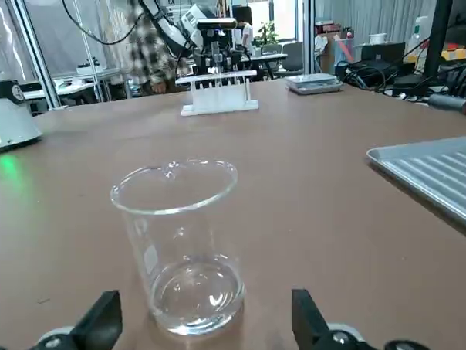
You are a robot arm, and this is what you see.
lateral and vertical fingertip move to the tray seen at (434, 168):
Right: 27.3 cm, up: 5.2 cm
TCP to the tray seen at (434, 168) along tool axis:
22.9 cm
